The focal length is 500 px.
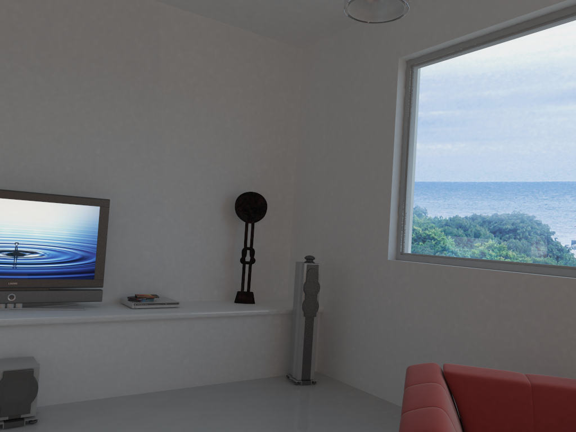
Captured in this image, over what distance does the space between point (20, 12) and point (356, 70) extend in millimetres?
2994

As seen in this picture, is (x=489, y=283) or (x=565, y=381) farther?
(x=489, y=283)

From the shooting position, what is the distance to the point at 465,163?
395cm

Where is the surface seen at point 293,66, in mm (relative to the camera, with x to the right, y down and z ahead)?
(67, -1689, 5643)

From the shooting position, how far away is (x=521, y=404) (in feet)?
7.55

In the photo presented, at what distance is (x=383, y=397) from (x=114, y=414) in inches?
86.4

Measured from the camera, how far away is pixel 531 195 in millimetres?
3484

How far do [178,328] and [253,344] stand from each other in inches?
30.5

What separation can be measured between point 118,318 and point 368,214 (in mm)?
2337

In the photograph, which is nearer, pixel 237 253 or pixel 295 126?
pixel 237 253

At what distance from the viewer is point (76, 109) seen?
4.33 metres

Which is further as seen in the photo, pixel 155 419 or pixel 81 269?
pixel 81 269

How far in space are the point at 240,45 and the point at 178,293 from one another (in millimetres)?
2644

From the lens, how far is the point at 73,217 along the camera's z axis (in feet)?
13.4

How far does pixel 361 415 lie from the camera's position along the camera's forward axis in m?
3.87

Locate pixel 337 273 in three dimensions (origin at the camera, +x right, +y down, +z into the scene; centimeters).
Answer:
(49, 56, 492)

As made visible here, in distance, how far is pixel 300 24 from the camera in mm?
5057

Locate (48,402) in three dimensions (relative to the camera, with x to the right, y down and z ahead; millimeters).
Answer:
(-1757, 1369, 3661)

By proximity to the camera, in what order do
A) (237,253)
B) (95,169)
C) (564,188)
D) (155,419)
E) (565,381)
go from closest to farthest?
(565,381) < (564,188) < (155,419) < (95,169) < (237,253)

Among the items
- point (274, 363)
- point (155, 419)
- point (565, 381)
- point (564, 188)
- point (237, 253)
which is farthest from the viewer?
point (237, 253)

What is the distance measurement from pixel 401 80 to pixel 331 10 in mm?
978

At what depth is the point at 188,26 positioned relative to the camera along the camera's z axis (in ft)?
16.1

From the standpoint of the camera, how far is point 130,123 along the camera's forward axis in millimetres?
4600
